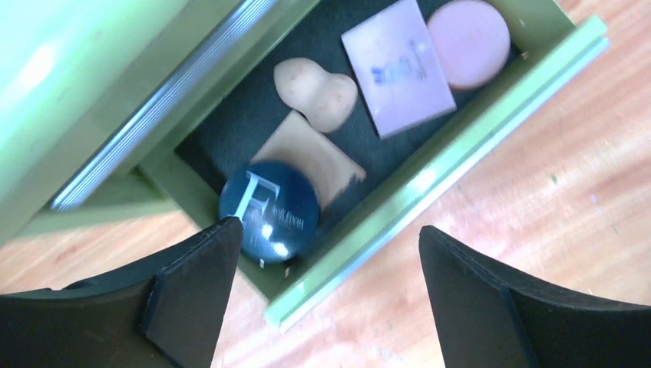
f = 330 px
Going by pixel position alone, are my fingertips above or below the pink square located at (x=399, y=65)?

Below

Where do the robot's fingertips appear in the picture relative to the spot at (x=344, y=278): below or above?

Above

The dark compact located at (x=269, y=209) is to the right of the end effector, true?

No

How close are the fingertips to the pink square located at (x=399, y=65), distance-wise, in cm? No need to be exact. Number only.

12

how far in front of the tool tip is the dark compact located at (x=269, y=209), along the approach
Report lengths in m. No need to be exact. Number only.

0.04

